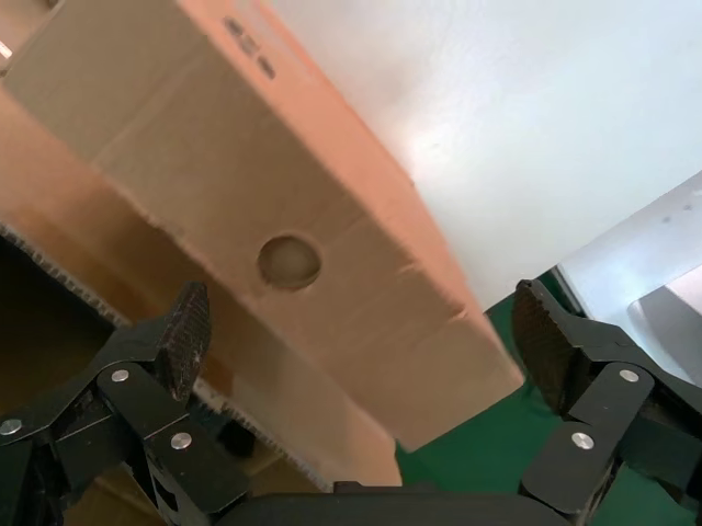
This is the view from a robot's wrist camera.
point (506, 56) observed depth: 13.3in
depth reading for point (332, 31): 12.4in
further back: point (383, 26) or point (681, 305): point (681, 305)
larger camera distance point (586, 113) or point (485, 293): point (485, 293)
point (587, 93) range from camera: 14.1in
